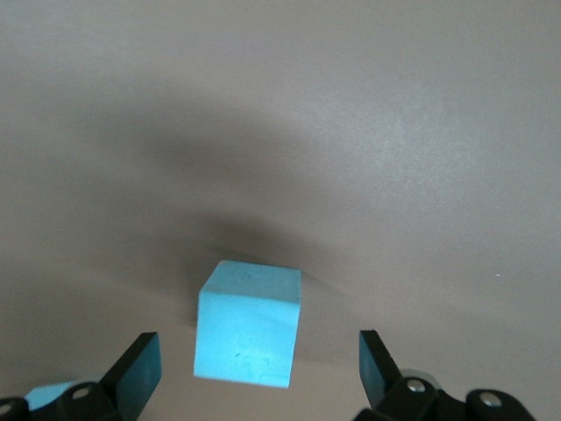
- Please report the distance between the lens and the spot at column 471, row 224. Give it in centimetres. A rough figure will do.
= 24
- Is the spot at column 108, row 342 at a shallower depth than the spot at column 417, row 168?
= No
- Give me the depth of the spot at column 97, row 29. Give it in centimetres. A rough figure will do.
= 22
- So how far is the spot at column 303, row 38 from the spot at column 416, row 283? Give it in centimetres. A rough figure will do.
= 19
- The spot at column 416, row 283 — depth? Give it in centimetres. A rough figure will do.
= 25
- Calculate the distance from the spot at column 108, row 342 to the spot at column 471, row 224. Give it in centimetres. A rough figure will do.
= 30
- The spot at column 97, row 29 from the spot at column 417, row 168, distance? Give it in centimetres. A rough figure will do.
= 24
